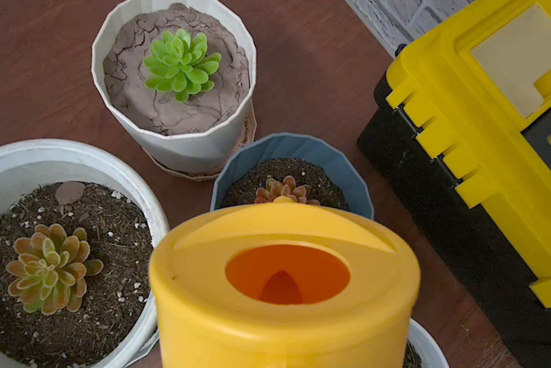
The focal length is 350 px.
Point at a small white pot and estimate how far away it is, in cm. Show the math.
Position in the image: (191, 153)
Edges: (134, 138), (223, 4)
Span in the image = √((223 − 134)² + (138 − 4)²) = 161 px
True span ≈ 14.5 cm
Distance = focal length × true span / span in the image = 350 × 14.5 / 161 = 31.5 cm
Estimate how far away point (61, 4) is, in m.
0.43
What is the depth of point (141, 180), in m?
0.26
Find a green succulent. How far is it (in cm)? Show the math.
Position in the image: (181, 65)
Edges: (146, 57), (213, 72)
Span in the image = √((213 − 146)² + (72 − 57)²) = 69 px
True span ≈ 6.0 cm
Distance = focal length × true span / span in the image = 350 × 6.0 / 69 = 30.4 cm
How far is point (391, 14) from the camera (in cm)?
48.4
